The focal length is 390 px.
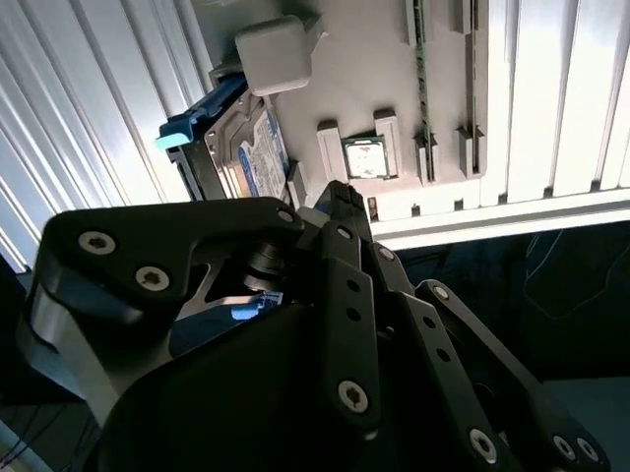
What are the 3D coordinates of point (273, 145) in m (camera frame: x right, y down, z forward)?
(-0.031, -0.067, 0.294)

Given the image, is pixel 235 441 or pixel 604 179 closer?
pixel 235 441

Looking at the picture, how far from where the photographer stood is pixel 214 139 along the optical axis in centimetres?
19.1

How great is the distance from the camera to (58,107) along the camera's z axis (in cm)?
33.8

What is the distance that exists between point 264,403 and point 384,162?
0.932 ft

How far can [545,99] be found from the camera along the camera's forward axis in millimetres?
310

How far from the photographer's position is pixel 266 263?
0.361 feet

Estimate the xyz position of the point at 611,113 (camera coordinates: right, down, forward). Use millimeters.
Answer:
(241, -98, 312)

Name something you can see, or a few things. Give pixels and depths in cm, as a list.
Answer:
- grey holder (390,140): 31.8 cm
- disk (259,153): 25.8 cm

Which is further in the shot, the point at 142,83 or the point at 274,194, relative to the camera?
the point at 142,83

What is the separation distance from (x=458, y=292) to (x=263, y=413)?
59.67 inches

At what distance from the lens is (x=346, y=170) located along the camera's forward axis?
0.337 metres

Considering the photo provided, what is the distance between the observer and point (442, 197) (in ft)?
1.194

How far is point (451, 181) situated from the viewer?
34.7 cm

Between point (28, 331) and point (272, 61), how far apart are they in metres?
0.140

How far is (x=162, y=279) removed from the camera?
7.3 cm

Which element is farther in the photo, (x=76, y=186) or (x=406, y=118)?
(x=76, y=186)

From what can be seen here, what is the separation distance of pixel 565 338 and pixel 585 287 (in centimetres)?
27.4
